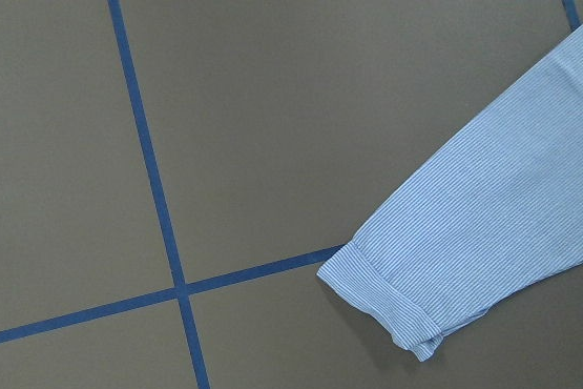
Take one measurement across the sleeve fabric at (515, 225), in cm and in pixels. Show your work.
Actual span ≈ 14.2 cm
Endpoints: (444, 145), (556, 272)
Span in the image = √((556 − 444)² + (272 − 145)²) = 169 px
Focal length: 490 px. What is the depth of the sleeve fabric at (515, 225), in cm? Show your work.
Distance from the camera = focal length × actual span ÷ span in the image = 490 × 14.2 ÷ 169 = 41.2 cm
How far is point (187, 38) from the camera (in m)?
0.445
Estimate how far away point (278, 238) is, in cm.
42.7
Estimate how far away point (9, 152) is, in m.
0.442
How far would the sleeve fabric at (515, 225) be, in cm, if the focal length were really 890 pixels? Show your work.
Distance from the camera = focal length × actual span ÷ span in the image = 890 × 14.2 ÷ 169 = 74.8 cm
